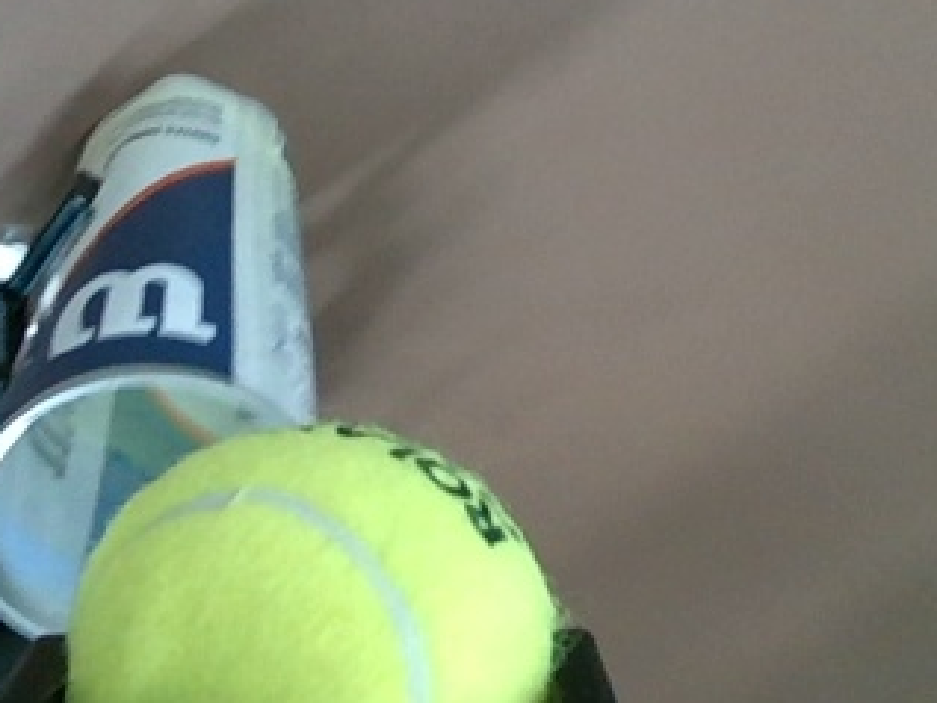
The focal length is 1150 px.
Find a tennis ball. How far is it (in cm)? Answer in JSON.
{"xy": [311, 639], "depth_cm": 12.1}
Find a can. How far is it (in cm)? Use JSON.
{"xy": [167, 344], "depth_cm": 24.5}
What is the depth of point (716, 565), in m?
0.566
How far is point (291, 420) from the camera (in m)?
0.250
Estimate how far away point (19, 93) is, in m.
0.402
